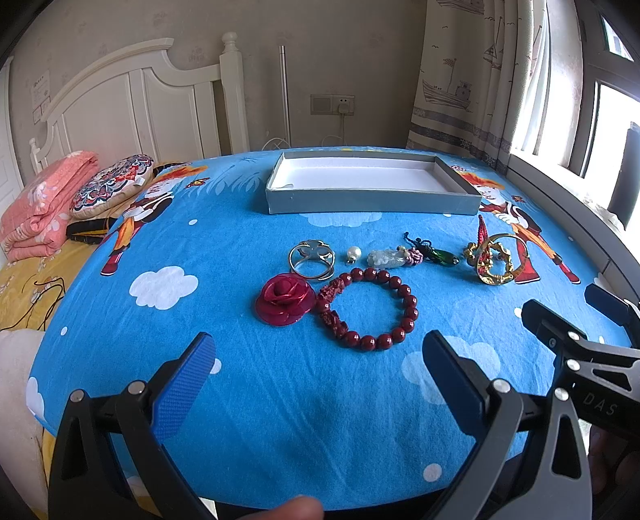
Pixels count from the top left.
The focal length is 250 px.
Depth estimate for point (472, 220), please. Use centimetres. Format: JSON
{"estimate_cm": 29.9}
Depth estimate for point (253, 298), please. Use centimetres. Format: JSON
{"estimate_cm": 20.6}
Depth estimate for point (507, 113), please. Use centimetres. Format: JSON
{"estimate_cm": 39.3}
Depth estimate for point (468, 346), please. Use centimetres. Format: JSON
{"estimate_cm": 16.3}
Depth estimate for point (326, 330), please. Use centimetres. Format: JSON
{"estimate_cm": 18.2}
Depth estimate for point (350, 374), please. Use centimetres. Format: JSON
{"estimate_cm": 15.4}
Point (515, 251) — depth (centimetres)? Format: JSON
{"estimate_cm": 25.1}
